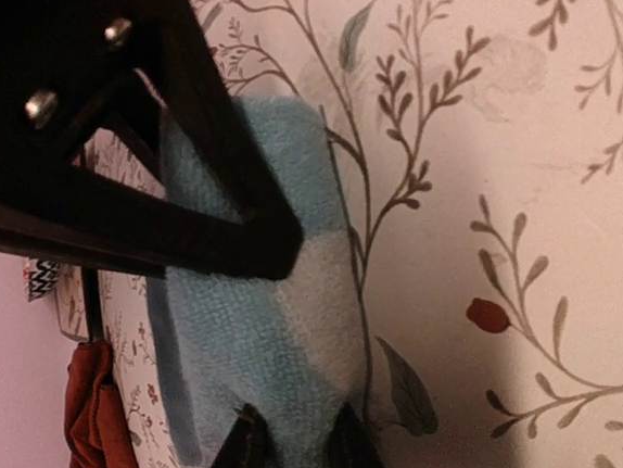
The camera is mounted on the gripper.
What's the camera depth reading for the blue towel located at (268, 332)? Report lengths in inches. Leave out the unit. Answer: 3.4
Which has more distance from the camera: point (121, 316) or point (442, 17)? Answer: point (121, 316)
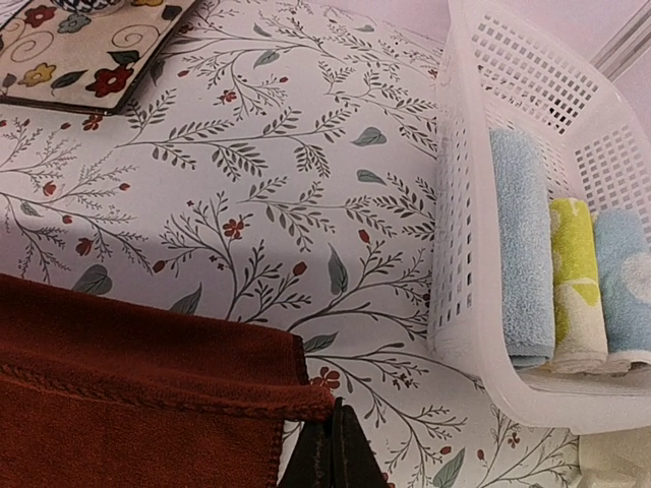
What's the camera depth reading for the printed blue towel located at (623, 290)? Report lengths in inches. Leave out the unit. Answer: 7.8
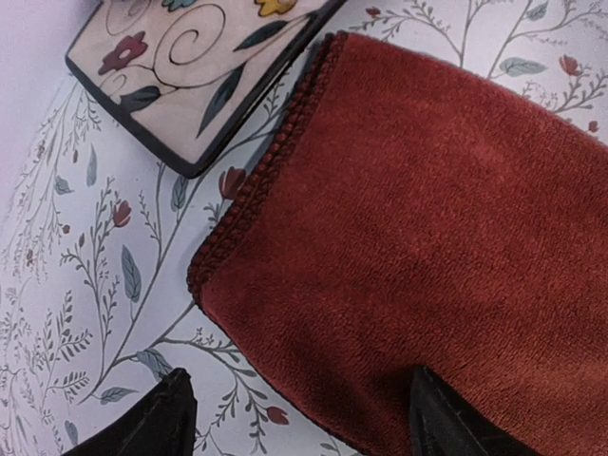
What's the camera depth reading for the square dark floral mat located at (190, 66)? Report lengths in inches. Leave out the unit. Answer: 5.9
